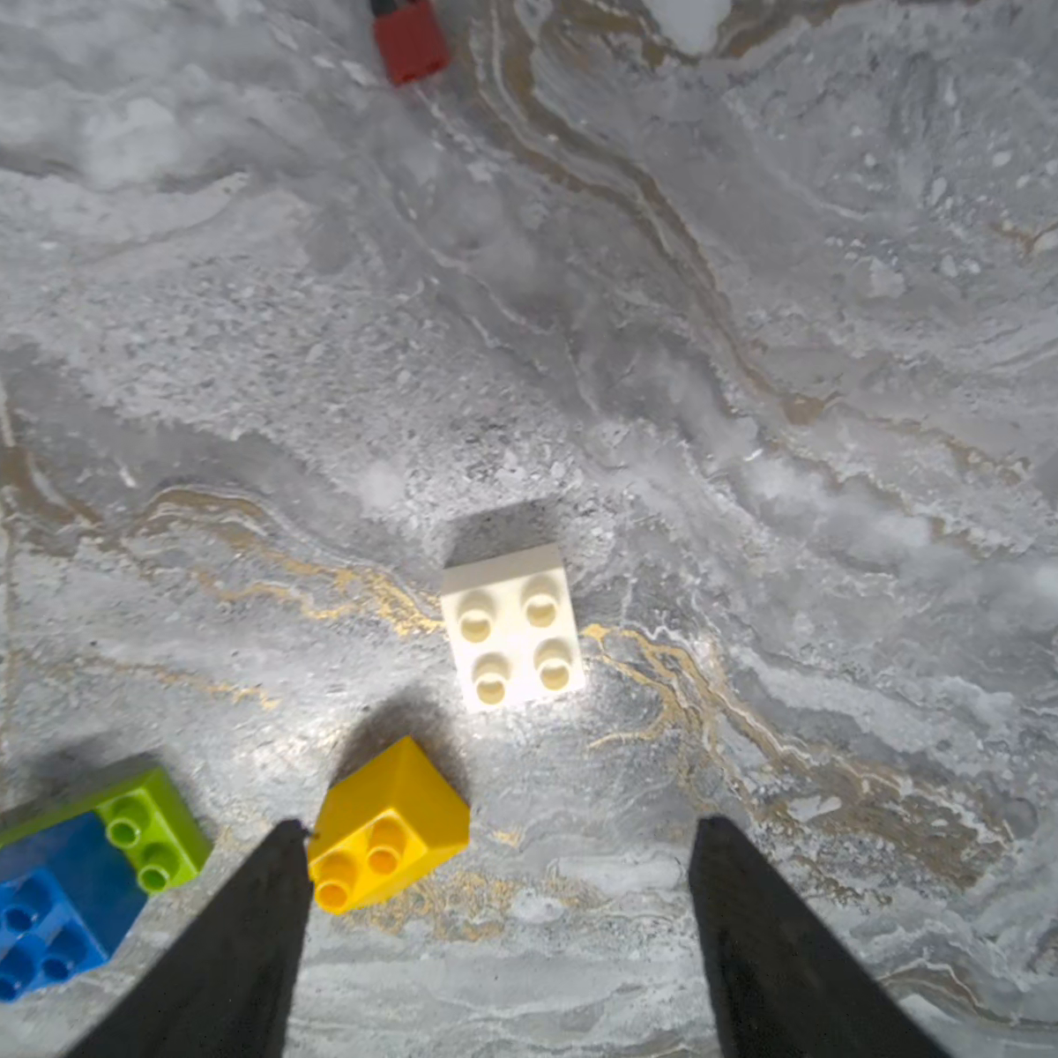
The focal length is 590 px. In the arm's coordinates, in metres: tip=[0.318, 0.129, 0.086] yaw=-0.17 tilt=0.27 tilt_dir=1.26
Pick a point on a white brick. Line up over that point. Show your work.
White brick: pixel (512, 627)
Where the gripper would land: (503, 691)
Gap right in the picture ≈ 0.001 m
Gap up in the picture ≈ 0.015 m
Picture right, in the arm's axes = (cos(yaw), sin(yaw)) = (cos(-0.17), sin(-0.17)) = (0.986, -0.169)
Picture up, in the arm's axes = (-sin(yaw), cos(yaw)) = (0.169, 0.986)
Move = gap right * picture right + gap up * picture up = 0.001 * (0.986, -0.169) + 0.015 * (0.169, 0.986) = (0.004, 0.015) m
New position = tip + move = (0.318, 0.129) + (0.004, 0.015) = (0.322, 0.144) m
Length of the move = sqrt(0.004^2 + 0.015^2) = 0.016 m
Lined up before moving (within 0.02 m)? 0.016 < 0.02, so yes
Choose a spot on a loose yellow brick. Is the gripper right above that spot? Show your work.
Loose yellow brick: pixel (389, 830)
Where the gripper would land: (503, 691)
Gap right in the picture ≈ -0.030 m
Gap up in the picture ≈ -0.034 m
Picture right, in the arm's axes = (cos(yaw), sin(yaw)) = (cos(-0.17), sin(-0.17)) = (0.986, -0.169)
Picture up, in the arm's axes = (-sin(yaw), cos(yaw)) = (0.169, 0.986)
Move = gap right * picture right + gap up * picture up = -0.030 * (0.986, -0.169) + (-0.034) * (0.169, 0.986) = (-0.035, -0.028) m
New position = tip + move = (0.318, 0.129) + (-0.035, -0.028) = (0.283, 0.101) m
Length of the move = sqrt((-0.035)^2 + (-0.028)^2) = 0.045 m
Lined up (within 0.02 m)? 0.045 >= 0.02, so no
